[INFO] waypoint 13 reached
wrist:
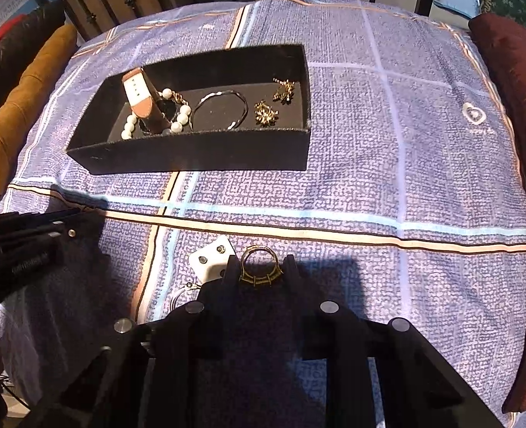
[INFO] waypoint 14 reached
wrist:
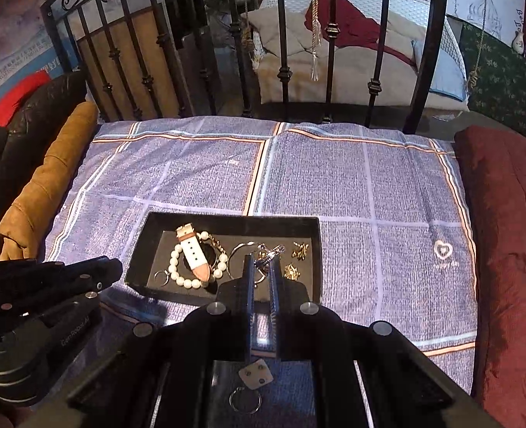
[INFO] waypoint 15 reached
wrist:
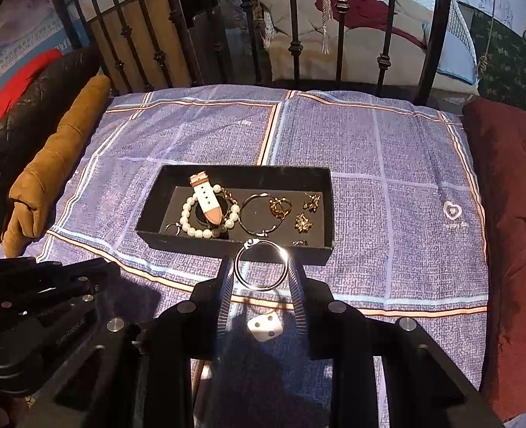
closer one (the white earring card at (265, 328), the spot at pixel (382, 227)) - the white earring card at (265, 328)
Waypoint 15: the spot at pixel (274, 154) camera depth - 31.7 cm
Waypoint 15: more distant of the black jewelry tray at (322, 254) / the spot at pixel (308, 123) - the spot at pixel (308, 123)
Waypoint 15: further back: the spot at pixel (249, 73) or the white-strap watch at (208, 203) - the spot at pixel (249, 73)
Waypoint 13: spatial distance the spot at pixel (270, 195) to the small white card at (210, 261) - 5.6 cm
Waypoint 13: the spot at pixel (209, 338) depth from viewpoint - 7.0 cm
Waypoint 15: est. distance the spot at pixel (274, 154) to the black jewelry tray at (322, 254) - 16.5 cm
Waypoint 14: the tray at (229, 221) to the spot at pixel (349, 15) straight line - 143.0 cm
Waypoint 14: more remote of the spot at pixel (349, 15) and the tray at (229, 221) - the spot at pixel (349, 15)
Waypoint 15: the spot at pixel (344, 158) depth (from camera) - 29.9 cm
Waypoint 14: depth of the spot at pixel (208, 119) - 43.3 cm
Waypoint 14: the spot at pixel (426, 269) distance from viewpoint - 23.1 cm
